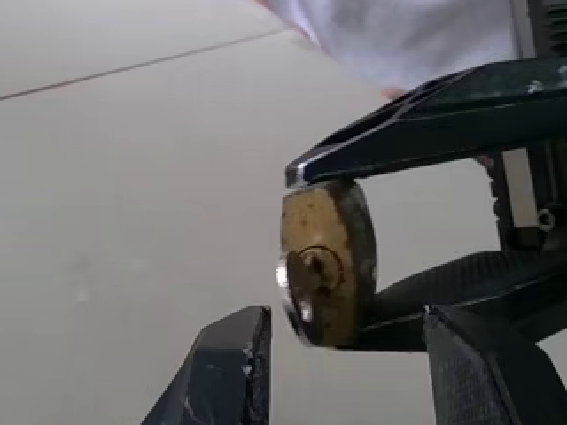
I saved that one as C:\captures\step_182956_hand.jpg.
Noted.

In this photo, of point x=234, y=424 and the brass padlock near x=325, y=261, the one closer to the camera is point x=234, y=424.
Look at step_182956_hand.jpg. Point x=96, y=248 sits 278 millimetres from the camera.
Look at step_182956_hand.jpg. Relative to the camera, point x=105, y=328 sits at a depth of 246 millimetres.
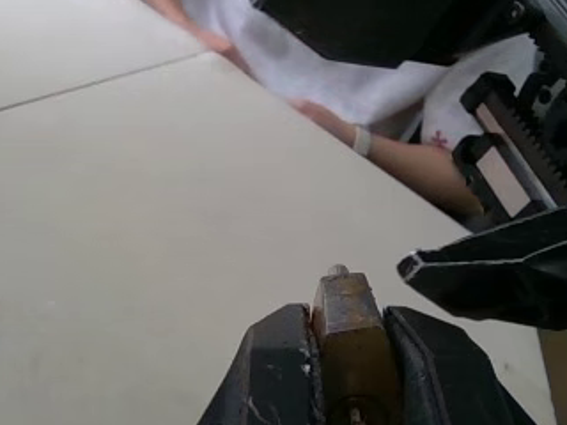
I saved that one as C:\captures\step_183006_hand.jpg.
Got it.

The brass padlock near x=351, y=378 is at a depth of 85 millimetres.
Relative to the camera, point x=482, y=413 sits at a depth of 70 millimetres.
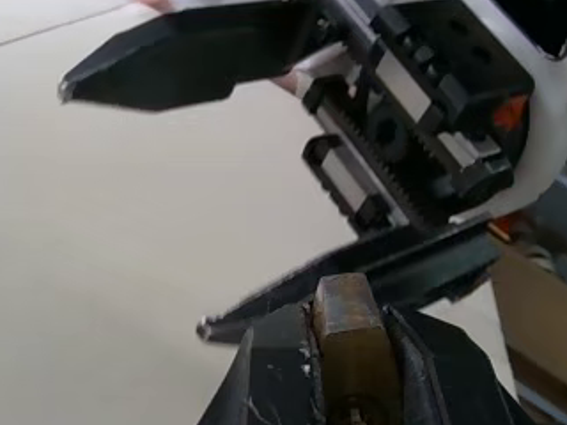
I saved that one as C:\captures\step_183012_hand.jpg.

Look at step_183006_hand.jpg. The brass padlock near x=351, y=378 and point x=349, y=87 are 769 millimetres apart.
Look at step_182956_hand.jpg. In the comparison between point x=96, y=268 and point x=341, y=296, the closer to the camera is point x=341, y=296.
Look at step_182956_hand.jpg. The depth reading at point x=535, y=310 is 131 millimetres.
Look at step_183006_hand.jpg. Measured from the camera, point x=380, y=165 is 757 millimetres away.
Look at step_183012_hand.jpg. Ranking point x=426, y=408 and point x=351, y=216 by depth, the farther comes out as point x=351, y=216.
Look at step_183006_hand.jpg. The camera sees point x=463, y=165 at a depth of 182 millimetres.
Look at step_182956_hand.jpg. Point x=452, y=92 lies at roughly 117 millimetres from the camera.
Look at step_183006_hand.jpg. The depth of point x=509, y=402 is 74 millimetres.
